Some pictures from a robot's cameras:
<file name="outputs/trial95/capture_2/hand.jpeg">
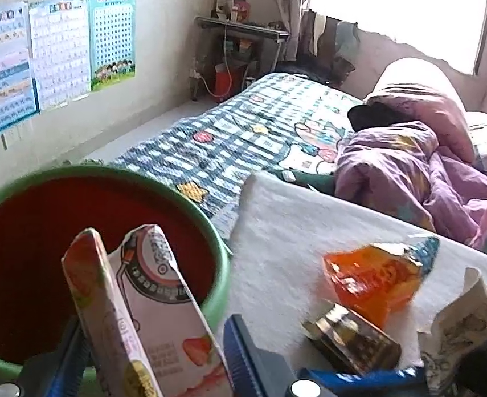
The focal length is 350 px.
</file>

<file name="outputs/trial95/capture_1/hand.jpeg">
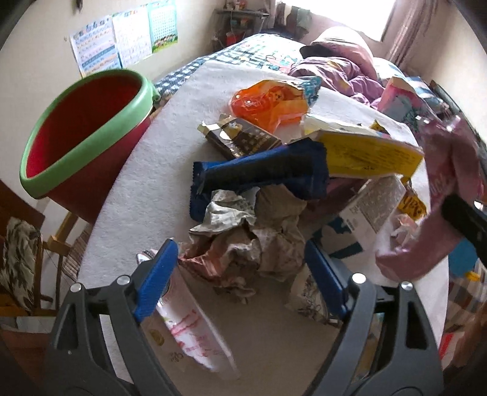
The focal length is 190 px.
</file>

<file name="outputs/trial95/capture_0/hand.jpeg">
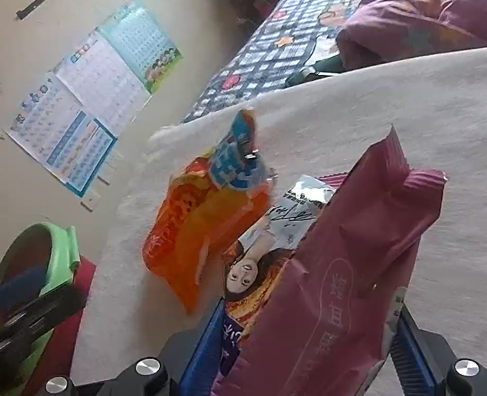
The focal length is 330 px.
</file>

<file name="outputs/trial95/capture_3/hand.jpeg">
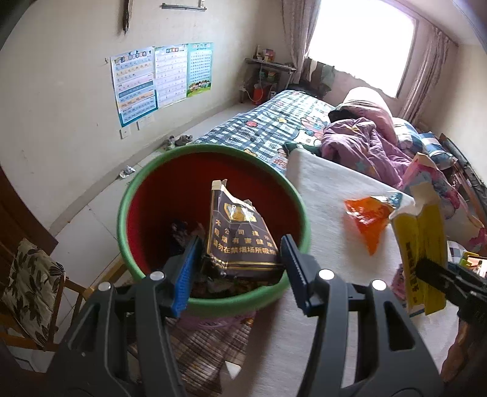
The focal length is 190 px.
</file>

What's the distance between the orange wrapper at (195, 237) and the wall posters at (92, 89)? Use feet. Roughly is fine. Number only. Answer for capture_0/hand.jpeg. 6
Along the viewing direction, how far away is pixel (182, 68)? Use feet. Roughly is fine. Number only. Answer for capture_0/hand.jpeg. 7
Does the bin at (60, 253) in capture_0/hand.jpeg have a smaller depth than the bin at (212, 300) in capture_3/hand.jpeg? no
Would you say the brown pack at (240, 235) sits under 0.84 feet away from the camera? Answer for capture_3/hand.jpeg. yes
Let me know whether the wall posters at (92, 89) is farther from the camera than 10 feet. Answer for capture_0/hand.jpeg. no
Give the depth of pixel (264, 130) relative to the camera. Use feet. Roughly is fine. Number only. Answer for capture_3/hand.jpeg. 4
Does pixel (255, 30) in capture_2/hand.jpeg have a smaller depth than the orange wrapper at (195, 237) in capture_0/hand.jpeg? no
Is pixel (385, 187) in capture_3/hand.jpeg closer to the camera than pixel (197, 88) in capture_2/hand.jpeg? yes
